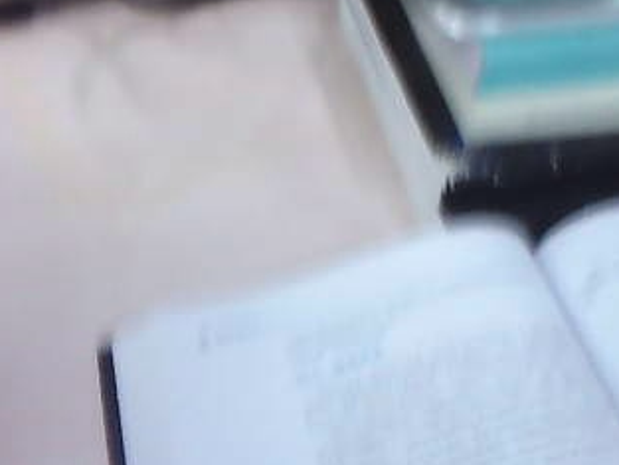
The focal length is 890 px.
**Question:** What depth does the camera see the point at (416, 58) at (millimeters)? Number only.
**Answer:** 444

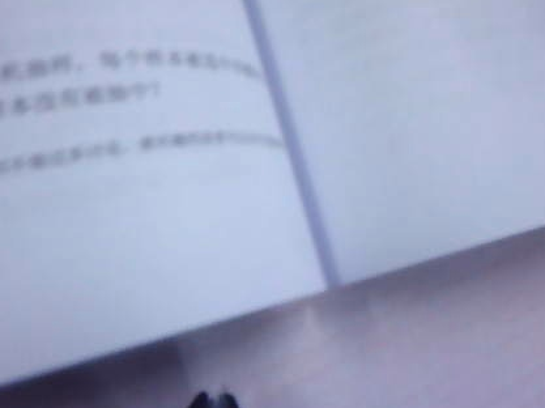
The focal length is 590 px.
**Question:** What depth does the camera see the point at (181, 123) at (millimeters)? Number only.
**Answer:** 102

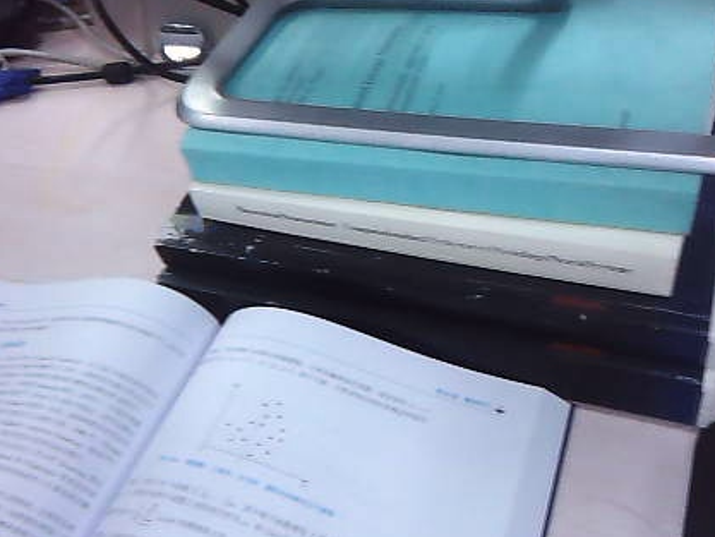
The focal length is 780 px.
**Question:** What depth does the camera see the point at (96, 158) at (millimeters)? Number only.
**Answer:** 585

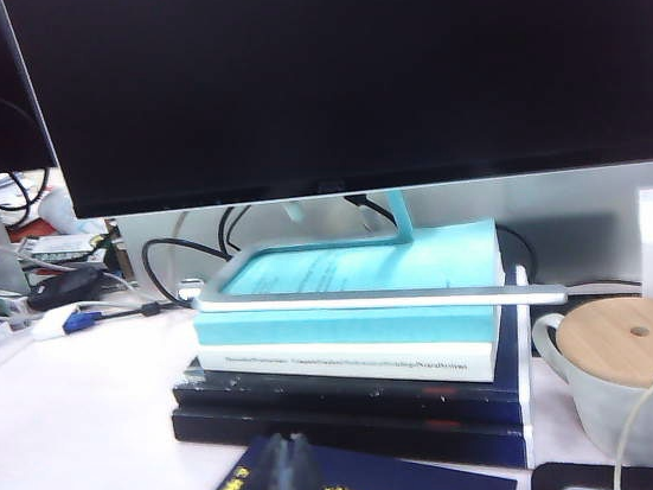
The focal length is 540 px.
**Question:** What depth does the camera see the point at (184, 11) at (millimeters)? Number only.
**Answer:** 425

